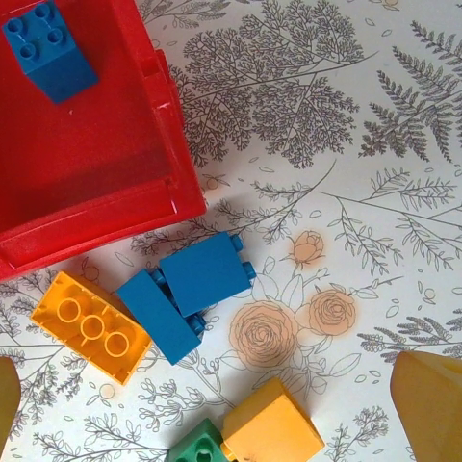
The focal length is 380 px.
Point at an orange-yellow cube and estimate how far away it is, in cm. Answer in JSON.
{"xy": [84, 317], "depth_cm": 20.7}
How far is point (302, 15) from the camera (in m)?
0.232
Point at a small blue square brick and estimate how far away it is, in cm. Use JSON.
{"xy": [175, 334], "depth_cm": 18.9}
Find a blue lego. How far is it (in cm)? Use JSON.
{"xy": [49, 57], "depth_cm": 19.6}
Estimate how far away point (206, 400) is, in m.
0.216
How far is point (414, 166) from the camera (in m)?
0.220
